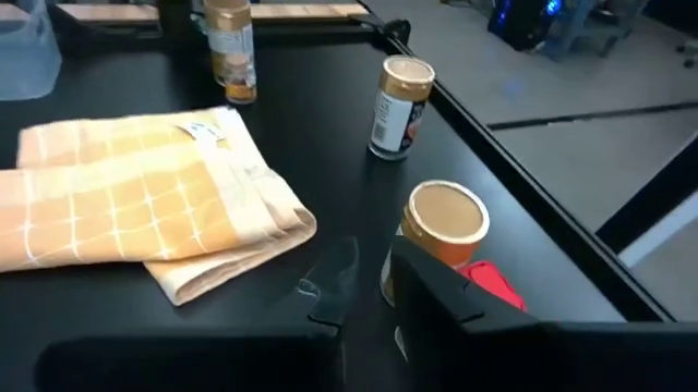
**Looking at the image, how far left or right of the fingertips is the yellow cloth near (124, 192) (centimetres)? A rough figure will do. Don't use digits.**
left twenty-two centimetres

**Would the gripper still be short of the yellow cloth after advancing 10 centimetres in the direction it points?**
yes

